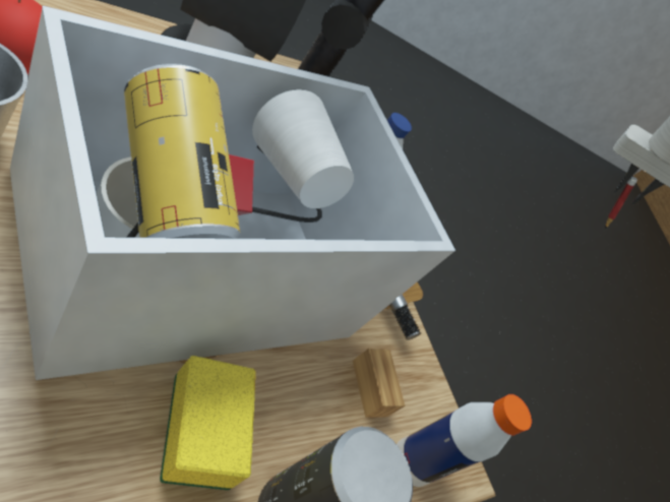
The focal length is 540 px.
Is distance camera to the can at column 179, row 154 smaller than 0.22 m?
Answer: No.
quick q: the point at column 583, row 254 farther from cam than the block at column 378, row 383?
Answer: Yes.
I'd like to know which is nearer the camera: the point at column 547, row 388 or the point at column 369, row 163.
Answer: The point at column 369, row 163.
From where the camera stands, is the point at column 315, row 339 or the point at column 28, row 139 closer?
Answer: The point at column 28, row 139.
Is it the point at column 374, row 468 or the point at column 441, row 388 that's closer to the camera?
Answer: The point at column 374, row 468.
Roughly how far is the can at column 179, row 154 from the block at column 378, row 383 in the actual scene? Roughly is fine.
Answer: Approximately 0.30 m.
